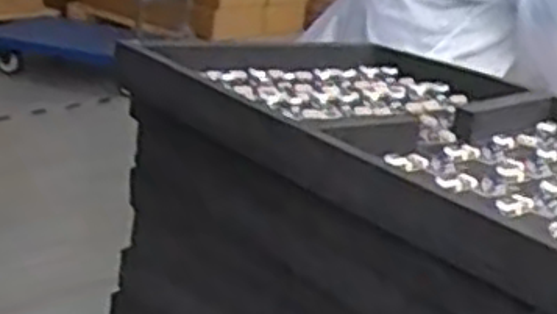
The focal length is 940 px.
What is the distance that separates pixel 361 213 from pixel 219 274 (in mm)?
213

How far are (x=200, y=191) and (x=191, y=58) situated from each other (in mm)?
107

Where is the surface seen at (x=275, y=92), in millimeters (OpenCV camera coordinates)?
(-2, -50, 746)

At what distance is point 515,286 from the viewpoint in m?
0.479

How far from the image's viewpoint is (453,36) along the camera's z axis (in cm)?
190.6

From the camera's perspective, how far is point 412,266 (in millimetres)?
547

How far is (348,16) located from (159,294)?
117.0cm

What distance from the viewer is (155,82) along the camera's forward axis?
703 millimetres

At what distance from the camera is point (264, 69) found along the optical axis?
2.585ft

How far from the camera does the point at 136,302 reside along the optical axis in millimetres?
825

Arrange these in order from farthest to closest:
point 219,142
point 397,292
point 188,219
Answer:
point 188,219 → point 219,142 → point 397,292

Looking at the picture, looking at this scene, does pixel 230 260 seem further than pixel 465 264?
Yes

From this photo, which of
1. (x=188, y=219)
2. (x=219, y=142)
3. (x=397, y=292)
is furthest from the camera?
(x=188, y=219)

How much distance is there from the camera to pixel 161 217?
775mm

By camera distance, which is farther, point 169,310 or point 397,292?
point 169,310

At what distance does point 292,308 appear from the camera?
2.243ft

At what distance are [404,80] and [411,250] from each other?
343 millimetres

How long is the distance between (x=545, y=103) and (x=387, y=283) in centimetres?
25.3

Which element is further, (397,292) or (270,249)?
(270,249)

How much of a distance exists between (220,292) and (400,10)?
1238 mm

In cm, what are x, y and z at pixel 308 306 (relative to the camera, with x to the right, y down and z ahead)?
(2.1, 10.6, 66.8)

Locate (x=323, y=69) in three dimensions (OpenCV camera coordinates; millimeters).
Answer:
(40, -76, 827)

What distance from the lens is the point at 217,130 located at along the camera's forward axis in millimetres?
654
